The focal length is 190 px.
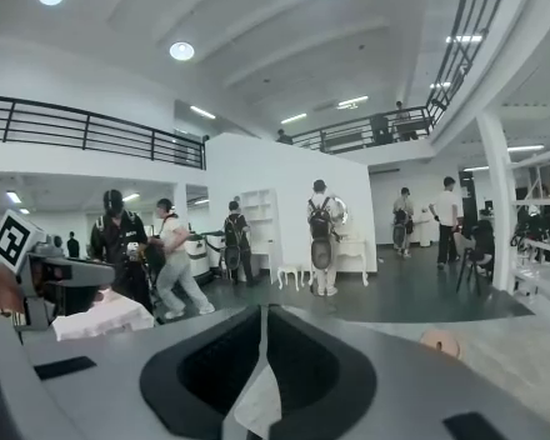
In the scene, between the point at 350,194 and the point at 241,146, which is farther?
the point at 241,146

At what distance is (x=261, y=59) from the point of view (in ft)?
15.182

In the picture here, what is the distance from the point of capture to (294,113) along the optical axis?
750.3cm

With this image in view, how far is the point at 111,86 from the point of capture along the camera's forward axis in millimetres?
2790

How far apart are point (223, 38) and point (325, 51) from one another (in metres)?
2.967

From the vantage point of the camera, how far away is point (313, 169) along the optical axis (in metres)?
3.640

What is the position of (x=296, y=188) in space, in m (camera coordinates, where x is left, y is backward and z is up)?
(-0.449, -3.804, 0.648)

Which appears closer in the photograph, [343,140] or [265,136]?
[343,140]

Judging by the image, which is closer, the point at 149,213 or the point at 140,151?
the point at 140,151

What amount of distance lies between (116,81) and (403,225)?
741.1 centimetres

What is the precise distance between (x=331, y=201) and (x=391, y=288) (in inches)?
66.76

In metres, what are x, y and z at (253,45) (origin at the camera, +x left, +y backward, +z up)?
(0.572, -4.094, 4.904)

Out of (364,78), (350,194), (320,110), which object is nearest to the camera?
(350,194)

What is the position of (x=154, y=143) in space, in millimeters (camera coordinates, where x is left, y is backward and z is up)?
(2824, -3740, 1786)

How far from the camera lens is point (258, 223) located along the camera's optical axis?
4049 mm

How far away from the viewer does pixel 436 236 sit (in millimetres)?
4653

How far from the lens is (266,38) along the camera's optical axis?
12.693ft

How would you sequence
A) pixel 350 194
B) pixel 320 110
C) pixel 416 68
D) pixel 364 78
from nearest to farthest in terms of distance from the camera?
1. pixel 350 194
2. pixel 416 68
3. pixel 364 78
4. pixel 320 110

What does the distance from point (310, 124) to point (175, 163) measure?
5999 millimetres

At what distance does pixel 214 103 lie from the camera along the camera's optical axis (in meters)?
5.404

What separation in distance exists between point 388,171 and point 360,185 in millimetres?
2676

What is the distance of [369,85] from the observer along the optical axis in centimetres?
561.1

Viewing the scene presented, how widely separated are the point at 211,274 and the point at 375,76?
7940 mm
